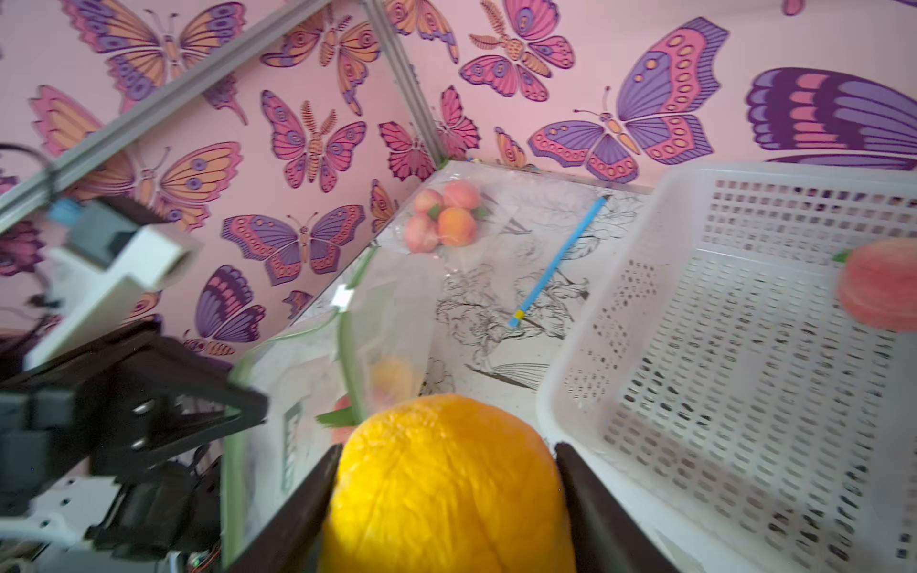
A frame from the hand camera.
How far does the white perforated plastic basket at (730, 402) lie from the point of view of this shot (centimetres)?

about 31.6 cm

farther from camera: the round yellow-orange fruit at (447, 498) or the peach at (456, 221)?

the peach

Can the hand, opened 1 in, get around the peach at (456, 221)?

no

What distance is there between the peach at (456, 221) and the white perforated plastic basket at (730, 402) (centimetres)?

about 42.5 cm

